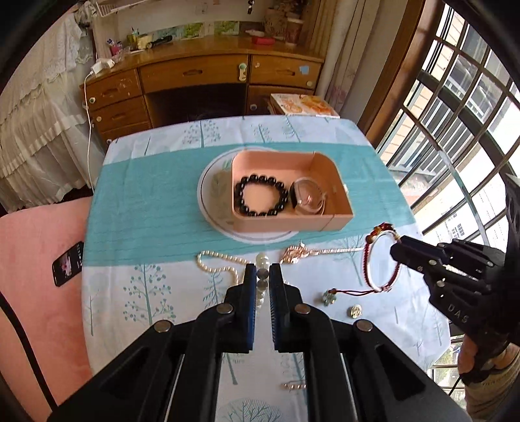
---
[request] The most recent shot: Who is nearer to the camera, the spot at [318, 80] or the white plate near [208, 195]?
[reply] The white plate near [208, 195]
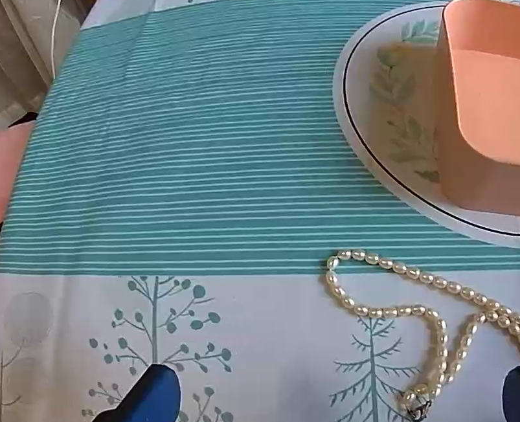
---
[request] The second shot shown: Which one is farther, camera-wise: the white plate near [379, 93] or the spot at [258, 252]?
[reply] The white plate near [379, 93]
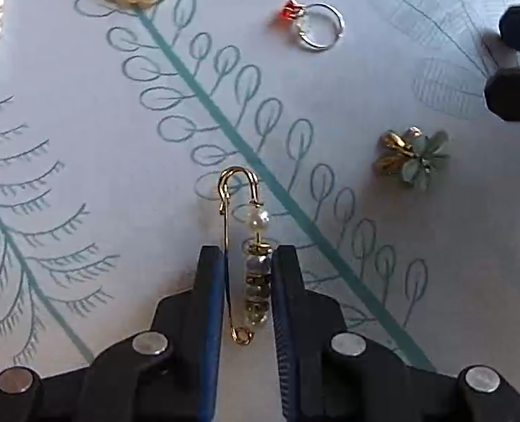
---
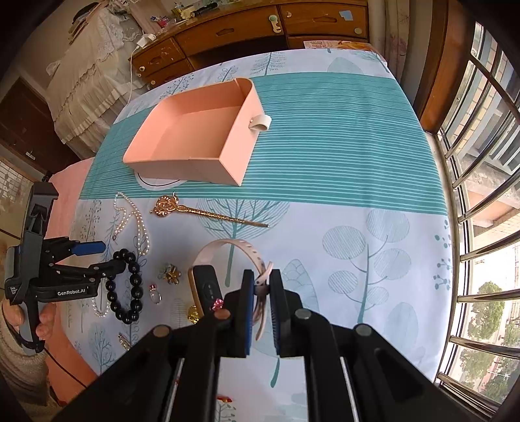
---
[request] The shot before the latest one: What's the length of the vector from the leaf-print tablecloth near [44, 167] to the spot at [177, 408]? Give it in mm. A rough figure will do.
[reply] 99 millimetres
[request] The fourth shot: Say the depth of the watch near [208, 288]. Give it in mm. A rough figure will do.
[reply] 132 millimetres
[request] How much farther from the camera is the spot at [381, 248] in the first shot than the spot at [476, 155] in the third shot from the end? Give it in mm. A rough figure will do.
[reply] 164 millimetres
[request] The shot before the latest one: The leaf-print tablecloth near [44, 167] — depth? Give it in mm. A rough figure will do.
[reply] 136 millimetres
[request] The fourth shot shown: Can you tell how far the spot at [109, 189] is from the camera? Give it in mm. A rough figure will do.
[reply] 286 millimetres
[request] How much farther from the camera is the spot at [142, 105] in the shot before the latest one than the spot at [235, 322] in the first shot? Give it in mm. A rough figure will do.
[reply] 68 millimetres
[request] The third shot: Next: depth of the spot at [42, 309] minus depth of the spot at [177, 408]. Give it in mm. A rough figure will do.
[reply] 61 millimetres
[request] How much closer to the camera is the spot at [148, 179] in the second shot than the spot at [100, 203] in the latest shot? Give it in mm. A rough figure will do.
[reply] 60 millimetres
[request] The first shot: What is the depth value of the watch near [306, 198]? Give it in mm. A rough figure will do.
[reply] 320 millimetres
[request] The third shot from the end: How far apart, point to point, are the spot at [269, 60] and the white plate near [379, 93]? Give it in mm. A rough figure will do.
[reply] 77 millimetres
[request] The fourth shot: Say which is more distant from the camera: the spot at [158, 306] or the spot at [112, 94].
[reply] The spot at [112, 94]
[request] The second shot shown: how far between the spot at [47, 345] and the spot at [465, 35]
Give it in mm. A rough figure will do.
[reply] 312 millimetres
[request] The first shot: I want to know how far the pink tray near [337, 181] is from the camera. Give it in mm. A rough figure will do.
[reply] 312 millimetres
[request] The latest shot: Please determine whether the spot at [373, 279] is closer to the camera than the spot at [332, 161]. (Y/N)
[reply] Y
